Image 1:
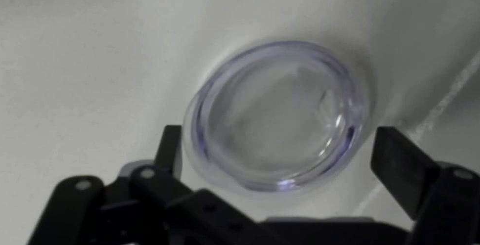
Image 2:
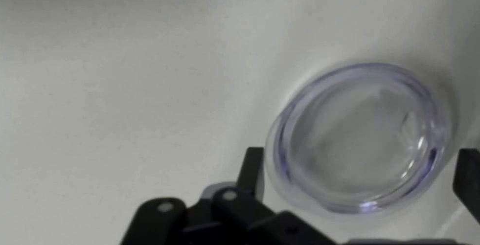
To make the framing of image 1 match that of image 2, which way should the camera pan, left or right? left
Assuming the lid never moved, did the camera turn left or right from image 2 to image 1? right
